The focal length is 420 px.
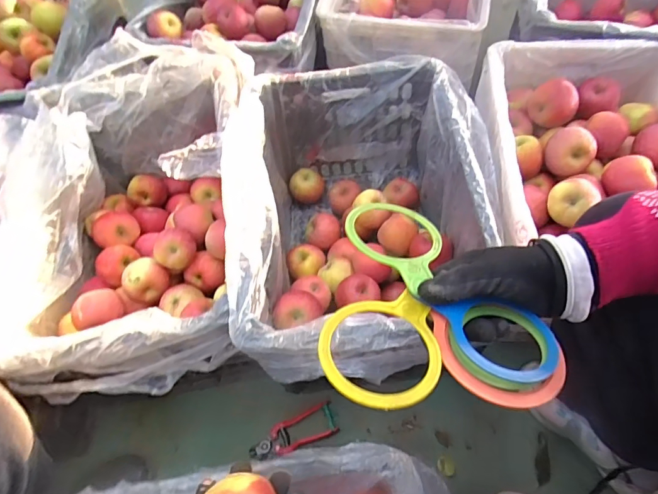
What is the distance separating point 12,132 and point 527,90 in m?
0.880

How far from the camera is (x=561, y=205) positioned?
613 millimetres

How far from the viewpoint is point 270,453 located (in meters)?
0.723

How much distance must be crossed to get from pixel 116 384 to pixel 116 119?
0.450 meters

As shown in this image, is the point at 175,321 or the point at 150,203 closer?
the point at 175,321

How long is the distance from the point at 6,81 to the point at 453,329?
3.282 ft

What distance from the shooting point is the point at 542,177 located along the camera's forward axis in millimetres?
714

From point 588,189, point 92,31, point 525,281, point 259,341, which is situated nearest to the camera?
point 525,281

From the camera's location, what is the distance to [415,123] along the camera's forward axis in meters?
0.825

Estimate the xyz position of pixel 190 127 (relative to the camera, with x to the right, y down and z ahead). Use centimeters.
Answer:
(-25.5, -22.2, 81.3)

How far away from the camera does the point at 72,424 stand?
0.766 m

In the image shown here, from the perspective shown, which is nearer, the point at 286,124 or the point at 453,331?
the point at 453,331

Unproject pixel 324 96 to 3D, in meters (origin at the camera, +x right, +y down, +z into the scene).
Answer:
(-0.006, -0.273, 0.769)

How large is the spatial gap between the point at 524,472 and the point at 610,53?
2.455 ft

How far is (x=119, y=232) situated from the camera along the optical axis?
2.525ft

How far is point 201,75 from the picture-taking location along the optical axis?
744mm

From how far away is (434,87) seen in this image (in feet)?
2.312

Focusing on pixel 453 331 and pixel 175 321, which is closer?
pixel 453 331

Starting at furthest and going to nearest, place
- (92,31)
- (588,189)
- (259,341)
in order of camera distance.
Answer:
(92,31) → (588,189) → (259,341)

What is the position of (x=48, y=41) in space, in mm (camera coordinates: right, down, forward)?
(-567, -418, 916)

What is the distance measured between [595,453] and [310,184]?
0.686 m

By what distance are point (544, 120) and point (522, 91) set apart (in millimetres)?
102

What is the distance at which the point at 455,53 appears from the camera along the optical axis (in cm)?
83.4
